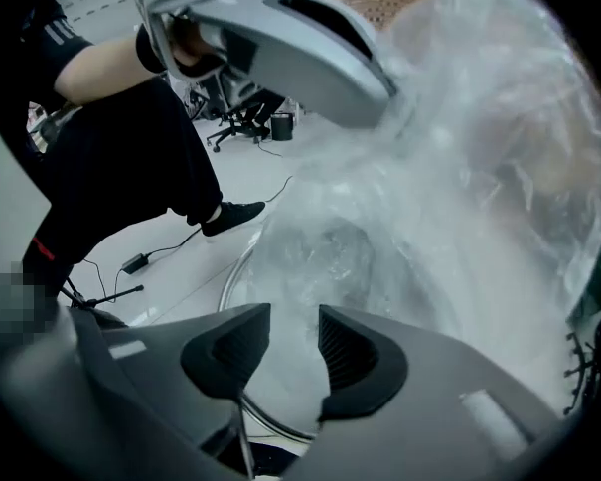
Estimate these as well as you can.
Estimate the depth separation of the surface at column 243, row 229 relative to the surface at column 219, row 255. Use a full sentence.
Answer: From the camera, the surface at column 243, row 229 is more distant than the surface at column 219, row 255 by 8.2 cm.
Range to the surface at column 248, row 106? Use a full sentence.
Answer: The range from the camera to the surface at column 248, row 106 is 114.4 cm.
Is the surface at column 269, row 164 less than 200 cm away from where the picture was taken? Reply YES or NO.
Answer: YES
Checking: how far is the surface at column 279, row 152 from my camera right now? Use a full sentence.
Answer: From the viewpoint of this photo, the surface at column 279, row 152 is 112.2 cm away.
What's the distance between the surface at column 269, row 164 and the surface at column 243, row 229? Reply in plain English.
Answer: Straight-line distance, the surface at column 269, row 164 to the surface at column 243, row 229: 62.2 cm.
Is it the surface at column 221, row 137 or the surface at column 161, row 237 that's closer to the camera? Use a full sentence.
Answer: Out of the surface at column 221, row 137 and the surface at column 161, row 237, closest to the camera is the surface at column 161, row 237.
